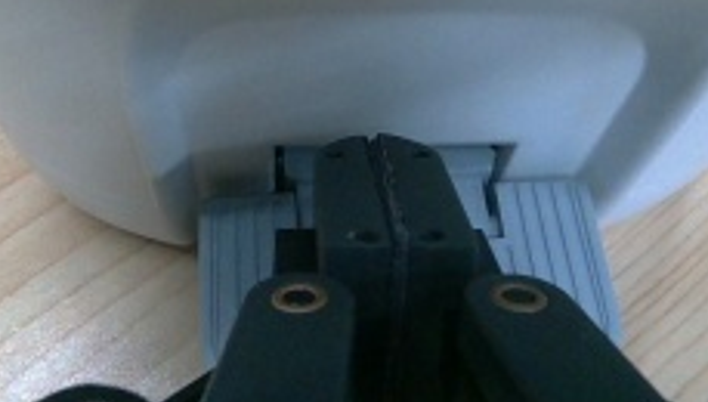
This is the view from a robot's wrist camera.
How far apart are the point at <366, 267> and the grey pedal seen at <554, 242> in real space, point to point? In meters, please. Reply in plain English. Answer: Straight-line distance, the point at <366, 267> to the grey pedal seen at <554, 242>: 0.036 m.
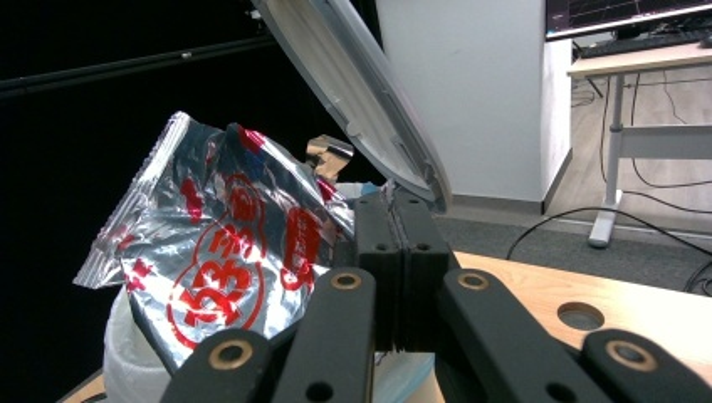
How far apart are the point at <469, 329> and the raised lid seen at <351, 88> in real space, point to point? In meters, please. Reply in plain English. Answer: Straight-line distance, the point at <469, 329> to the raised lid seen at <351, 88>: 0.215 m.
